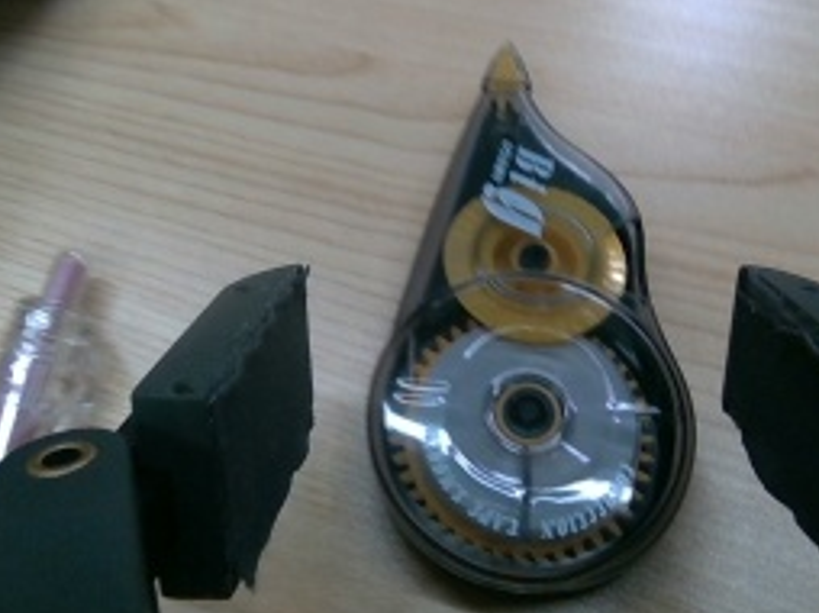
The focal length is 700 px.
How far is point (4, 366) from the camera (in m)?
0.11
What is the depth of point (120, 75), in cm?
15.4
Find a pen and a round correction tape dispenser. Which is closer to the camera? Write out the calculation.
Pen: at (40, 385), depth ≈ 11.2 cm
Round correction tape dispenser: at (533, 433), depth ≈ 9.0 cm
Compare the depths: 9.0 < 11.2
Closer: round correction tape dispenser
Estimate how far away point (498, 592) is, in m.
0.10
